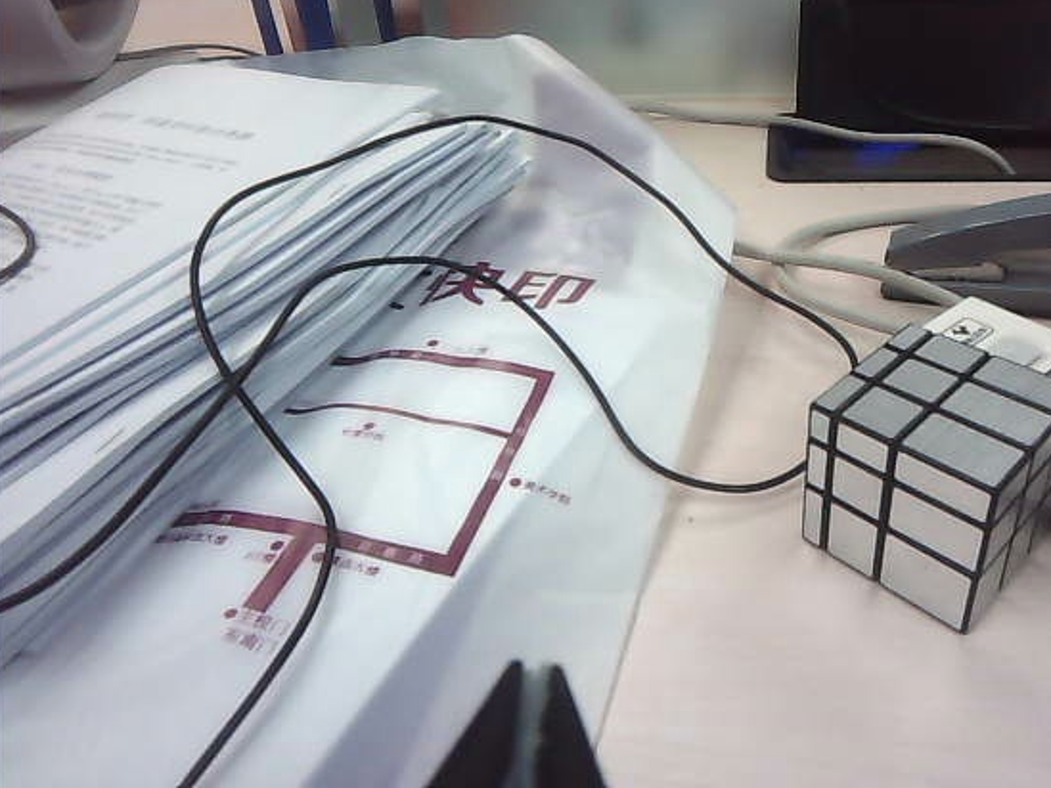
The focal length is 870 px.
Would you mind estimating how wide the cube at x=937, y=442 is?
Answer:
About 3.2 inches, judging by the image.
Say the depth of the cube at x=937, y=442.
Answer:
Estimated at 9.4 inches.
